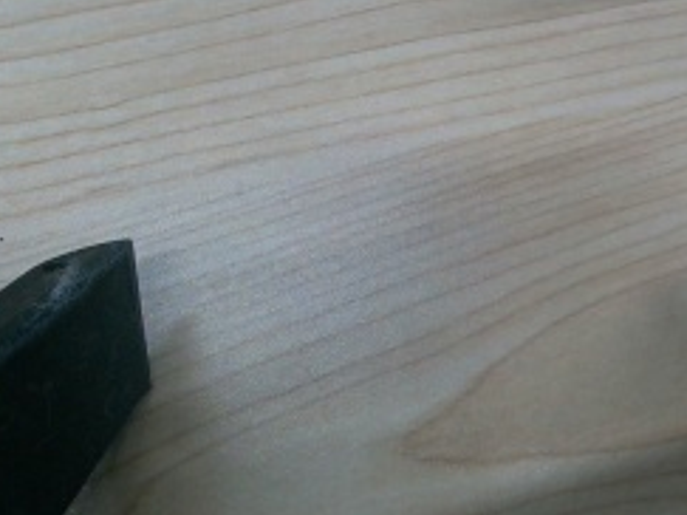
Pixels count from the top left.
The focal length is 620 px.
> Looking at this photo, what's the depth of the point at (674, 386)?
Approximately 0.094 m.
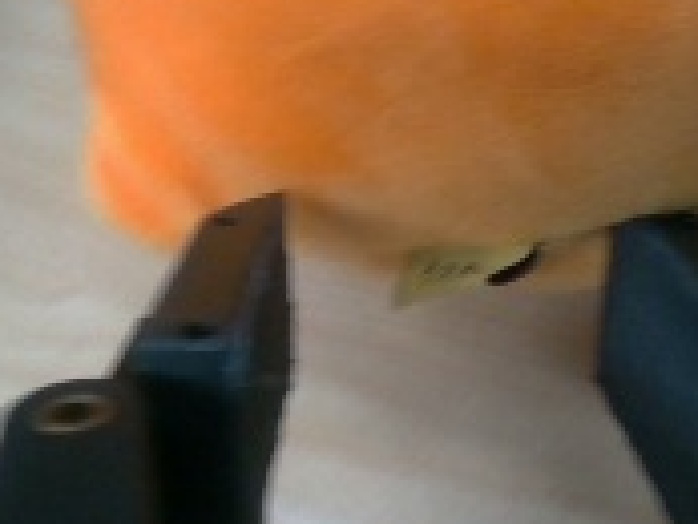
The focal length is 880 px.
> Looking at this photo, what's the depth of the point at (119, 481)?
Approximately 0.064 m.
